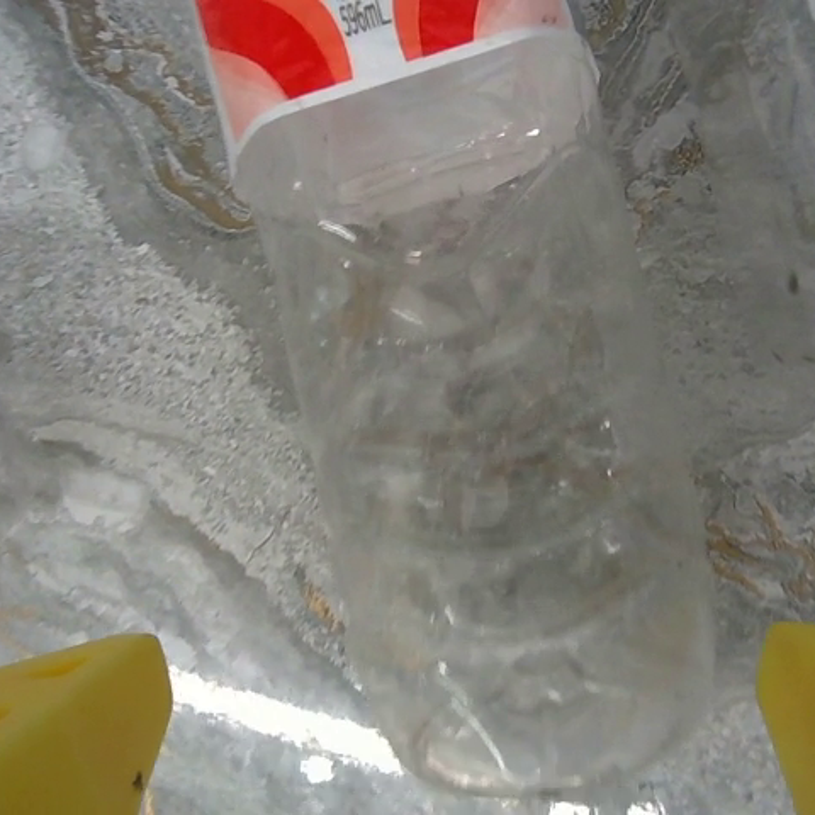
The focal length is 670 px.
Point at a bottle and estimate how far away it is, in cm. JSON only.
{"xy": [428, 182], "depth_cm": 10.1}
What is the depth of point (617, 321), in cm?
14.7
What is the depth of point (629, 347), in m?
0.147
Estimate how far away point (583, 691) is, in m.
0.150
